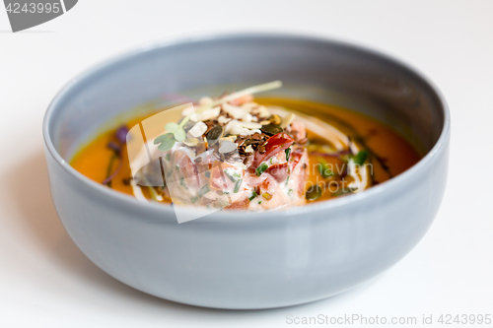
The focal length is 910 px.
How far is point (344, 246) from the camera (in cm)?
35.1
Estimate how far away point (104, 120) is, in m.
0.48
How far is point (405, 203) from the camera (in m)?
0.36
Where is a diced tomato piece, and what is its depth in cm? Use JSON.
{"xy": [273, 148], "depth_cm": 41.0}
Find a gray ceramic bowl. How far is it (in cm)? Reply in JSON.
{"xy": [242, 235], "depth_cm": 34.0}
